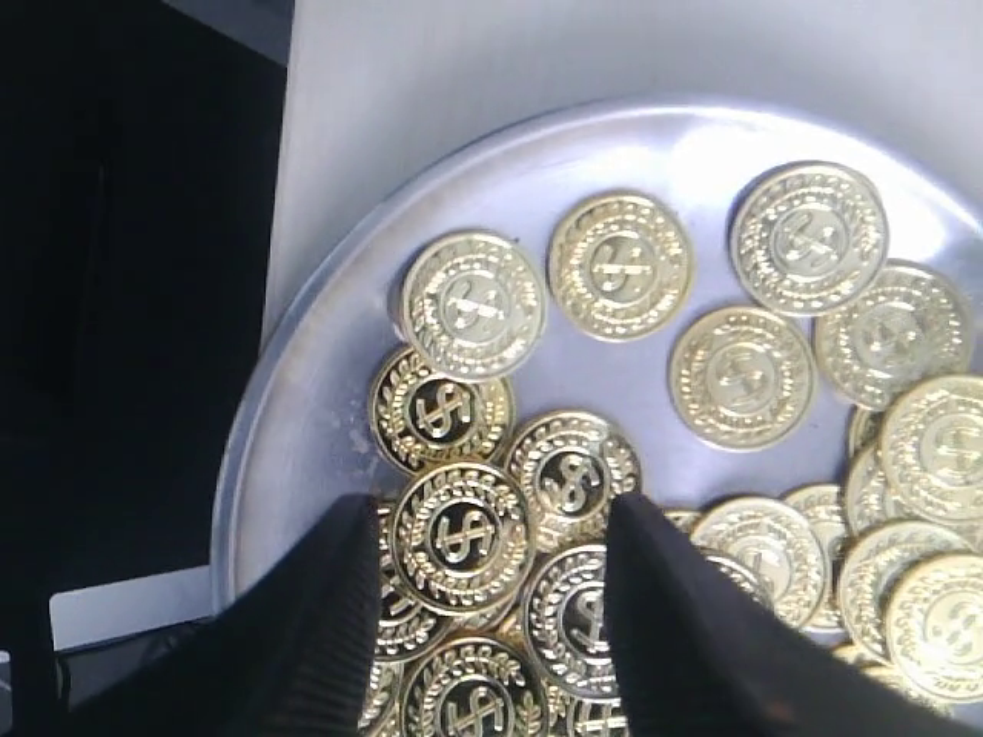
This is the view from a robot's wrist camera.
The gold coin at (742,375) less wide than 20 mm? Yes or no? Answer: No
